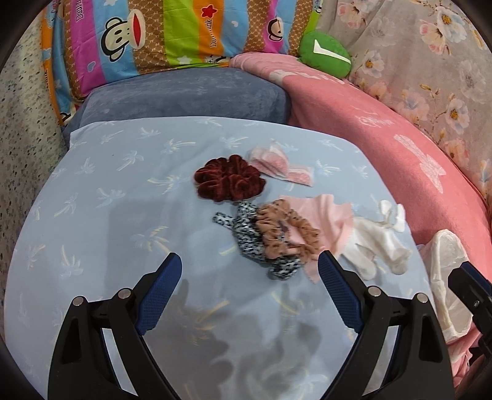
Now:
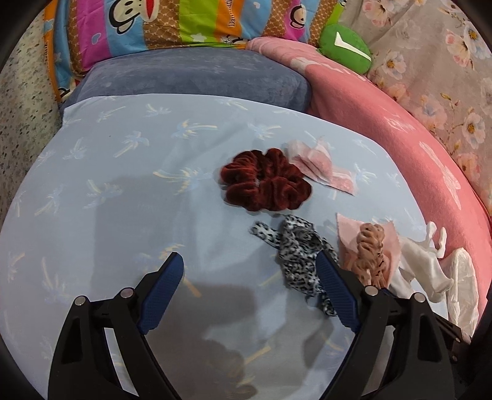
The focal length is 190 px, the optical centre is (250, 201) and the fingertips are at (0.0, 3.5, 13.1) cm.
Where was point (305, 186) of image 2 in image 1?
[257, 179]
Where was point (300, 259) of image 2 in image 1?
[248, 231]
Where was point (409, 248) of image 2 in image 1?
[363, 225]
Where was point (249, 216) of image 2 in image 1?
[215, 205]
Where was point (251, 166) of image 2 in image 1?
[216, 169]
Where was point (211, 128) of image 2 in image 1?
[191, 144]
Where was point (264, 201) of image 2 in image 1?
[223, 193]
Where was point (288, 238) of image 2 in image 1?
[240, 216]
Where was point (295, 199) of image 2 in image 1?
[248, 190]
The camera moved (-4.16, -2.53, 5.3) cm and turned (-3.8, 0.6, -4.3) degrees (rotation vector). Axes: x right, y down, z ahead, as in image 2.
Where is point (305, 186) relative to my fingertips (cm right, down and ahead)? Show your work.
Same point in image 1: (257, 179)
Lens distortion: small
With the camera's turn undone = (257, 179) rotated by (3.8, -0.6, 4.3) degrees = (257, 167)
Parallax in x = 257 - 305 = -48 px
Pixels from centre = 257 - 250 = 7 px
Depth = (focal length * move right - pixels from centre * move ahead) / parallax = (190 * (-4.16) - 7 * 5.3) / (-48) = (-790.4 - 37.1) / (-48) = -827.5 / (-48) = 17.2 cm
Right of the camera ~ 5.2 cm
Down from the camera ~ -1.4 cm
From the fingertips = (right, down, depth) - fingertips = (5.2, -1.4, 17.2) - (0.0, 3.5, 13.1) = (5.2, -4.9, 4.1) cm
Between the fingers? no
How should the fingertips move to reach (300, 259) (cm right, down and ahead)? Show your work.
Same point in image 1: (248, 231)
Lens distortion: small
With the camera's turn undone = (248, 231) rotated by (3.8, -0.6, 4.3) degrees = (244, 218)
Parallax in x = 244 - 300 = -56 px
Pixels from centre = 244 - 250 = -6 px
Depth = (focal length * move right - pixels from centre * move ahead) / parallax = (190 * (-4.16) - (-6) * 5.3) / (-56) = (-790.4 - (-31.8)) / (-56) = -758.6 / (-56) = 13.5 cm
Right of the camera ~ 3.7 cm
Down from the camera ~ 4.4 cm
From the fingertips = (right, down, depth) - fingertips = (3.7, 4.4, 13.5) - (0.0, 3.5, 13.1) = (3.7, 0.9, 0.4) cm
Between the fingers? maybe
